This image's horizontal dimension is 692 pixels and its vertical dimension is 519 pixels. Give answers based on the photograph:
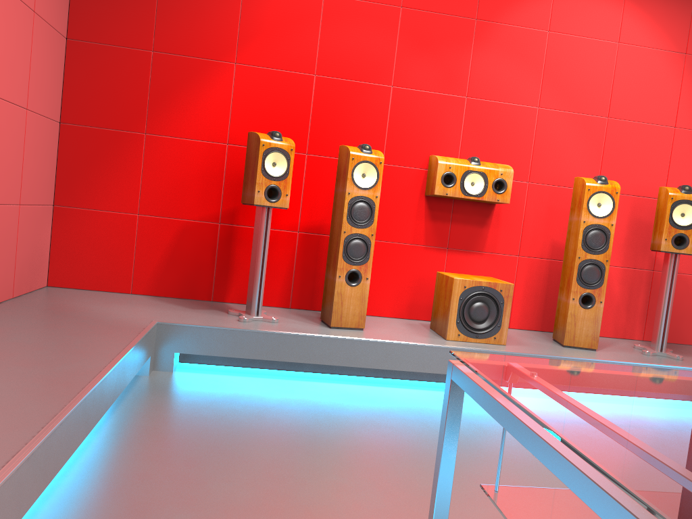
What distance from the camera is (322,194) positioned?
386 cm

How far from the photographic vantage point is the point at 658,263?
4.20m

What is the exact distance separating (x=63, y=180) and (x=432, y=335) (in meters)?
2.41

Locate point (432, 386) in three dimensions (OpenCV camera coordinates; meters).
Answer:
(0.48, 0.71, 3.34)

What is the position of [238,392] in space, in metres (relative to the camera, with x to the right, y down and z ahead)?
(-0.51, 0.63, 2.83)

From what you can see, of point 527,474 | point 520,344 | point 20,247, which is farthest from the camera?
point 520,344

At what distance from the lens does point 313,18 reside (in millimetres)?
3761

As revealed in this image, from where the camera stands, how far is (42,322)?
274 cm

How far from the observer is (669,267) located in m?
3.68

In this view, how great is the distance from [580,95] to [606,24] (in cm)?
50

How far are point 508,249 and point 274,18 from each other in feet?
6.99

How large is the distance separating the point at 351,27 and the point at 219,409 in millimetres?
2508

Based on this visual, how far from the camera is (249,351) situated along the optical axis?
3091 mm

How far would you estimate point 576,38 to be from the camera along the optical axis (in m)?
3.99

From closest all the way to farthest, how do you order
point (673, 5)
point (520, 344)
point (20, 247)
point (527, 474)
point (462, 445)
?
point (527, 474)
point (462, 445)
point (20, 247)
point (520, 344)
point (673, 5)

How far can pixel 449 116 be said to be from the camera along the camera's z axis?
392cm

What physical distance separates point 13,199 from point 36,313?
25.2 inches

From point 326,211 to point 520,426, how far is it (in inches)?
128

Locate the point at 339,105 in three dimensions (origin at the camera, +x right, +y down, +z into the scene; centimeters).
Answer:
(-4, -99, 383)

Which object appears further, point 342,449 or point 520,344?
point 520,344

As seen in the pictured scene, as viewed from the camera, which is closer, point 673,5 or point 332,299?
point 332,299

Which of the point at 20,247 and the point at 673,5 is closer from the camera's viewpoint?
the point at 20,247

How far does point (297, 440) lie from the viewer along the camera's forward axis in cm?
232
